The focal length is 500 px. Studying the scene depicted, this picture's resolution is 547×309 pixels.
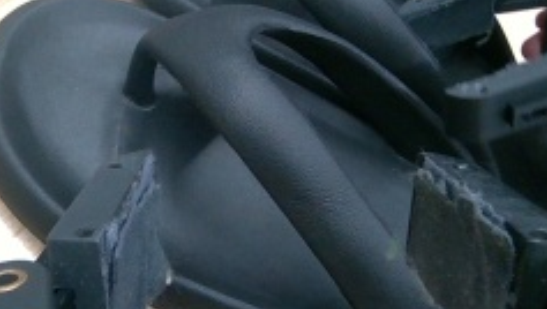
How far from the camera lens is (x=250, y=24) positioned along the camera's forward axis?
0.173 metres

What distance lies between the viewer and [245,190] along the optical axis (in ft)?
0.614

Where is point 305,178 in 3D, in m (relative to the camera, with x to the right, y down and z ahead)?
(0.010, 0.008, 0.158)

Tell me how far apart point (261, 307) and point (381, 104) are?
9.9 centimetres

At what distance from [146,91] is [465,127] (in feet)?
0.374

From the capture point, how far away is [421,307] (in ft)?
0.549

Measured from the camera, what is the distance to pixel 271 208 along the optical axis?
187 mm

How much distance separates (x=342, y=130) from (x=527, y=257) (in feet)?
0.492

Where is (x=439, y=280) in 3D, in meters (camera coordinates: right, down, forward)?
(0.031, 0.024, 0.096)

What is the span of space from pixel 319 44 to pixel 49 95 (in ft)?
0.332

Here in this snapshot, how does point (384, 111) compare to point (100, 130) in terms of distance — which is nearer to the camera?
point (100, 130)

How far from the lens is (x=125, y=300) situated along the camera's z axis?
0.254ft

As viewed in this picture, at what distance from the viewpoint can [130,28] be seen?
204 mm

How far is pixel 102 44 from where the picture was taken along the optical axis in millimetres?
195

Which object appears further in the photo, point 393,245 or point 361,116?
point 361,116

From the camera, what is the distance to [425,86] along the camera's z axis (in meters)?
0.211

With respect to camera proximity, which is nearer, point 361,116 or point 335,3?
point 335,3

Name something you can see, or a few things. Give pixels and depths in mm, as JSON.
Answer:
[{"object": "strap", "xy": [266, 137], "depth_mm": 157}]
